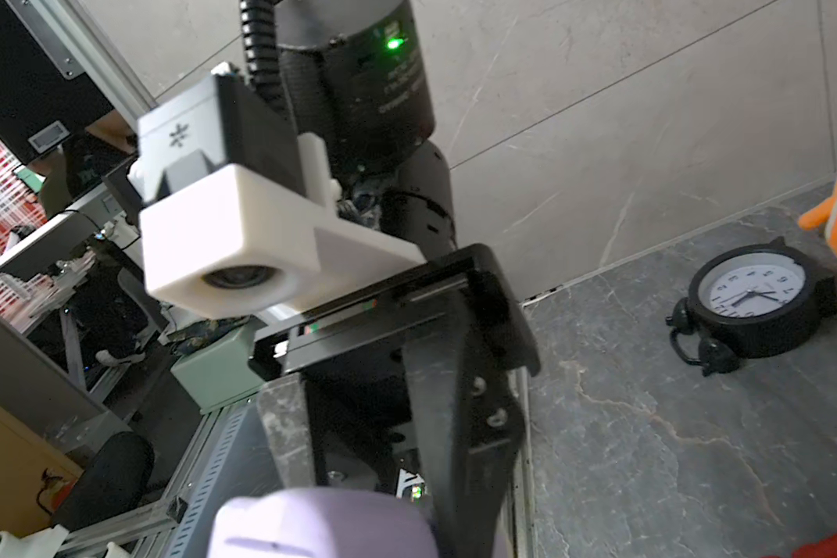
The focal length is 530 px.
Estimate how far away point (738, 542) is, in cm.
37.7
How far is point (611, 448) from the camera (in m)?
0.484
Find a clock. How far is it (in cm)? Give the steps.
Position in the image: (763, 296)
Opposite edges: (731, 251), (768, 355)
Apparent size = sqrt((768 - 731)^2 + (355 - 251)^2) = 110 px
True size ≈ 10.6 cm
Depth = focal length * true size / apparent size = 530 * 10.6 / 110 = 51.1 cm
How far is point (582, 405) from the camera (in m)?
0.537
